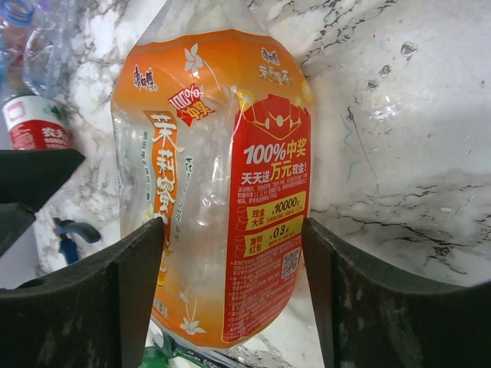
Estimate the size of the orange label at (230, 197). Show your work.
Actual size ≈ 12.9 cm
Endpoints: (201, 34), (255, 332)
Apparent size = √((255 - 201)² + (332 - 34)²) = 303 px
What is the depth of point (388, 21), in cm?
12.7
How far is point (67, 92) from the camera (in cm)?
38.7
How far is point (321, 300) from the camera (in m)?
0.109
